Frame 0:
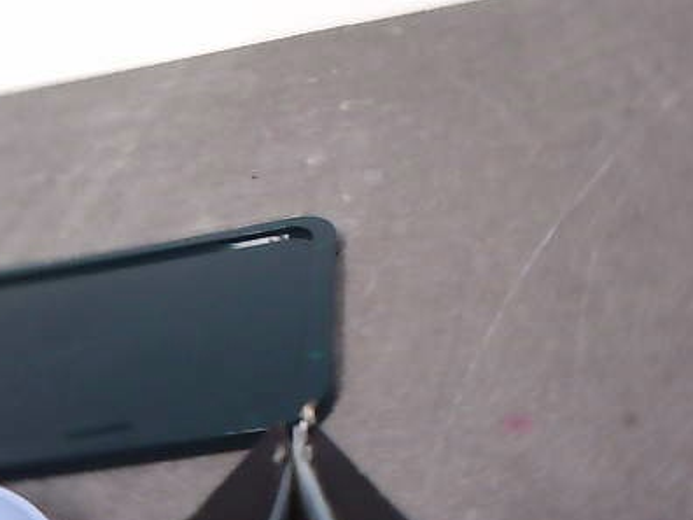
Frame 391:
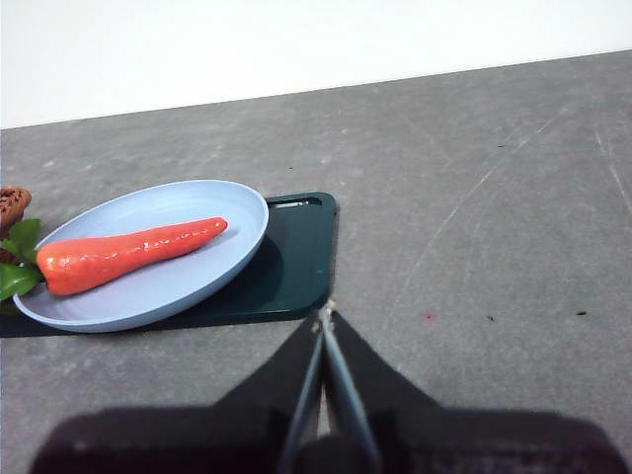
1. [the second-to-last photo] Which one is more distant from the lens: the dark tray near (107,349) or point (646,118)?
Point (646,118).
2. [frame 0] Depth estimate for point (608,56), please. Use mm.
Around 553 millimetres.
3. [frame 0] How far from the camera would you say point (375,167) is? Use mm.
Around 486 millimetres.
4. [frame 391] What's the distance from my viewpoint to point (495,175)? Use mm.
Around 420 millimetres.
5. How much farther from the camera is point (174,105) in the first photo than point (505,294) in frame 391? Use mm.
363 millimetres.
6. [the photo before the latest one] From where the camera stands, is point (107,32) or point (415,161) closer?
Point (415,161).
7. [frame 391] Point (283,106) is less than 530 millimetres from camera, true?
No.
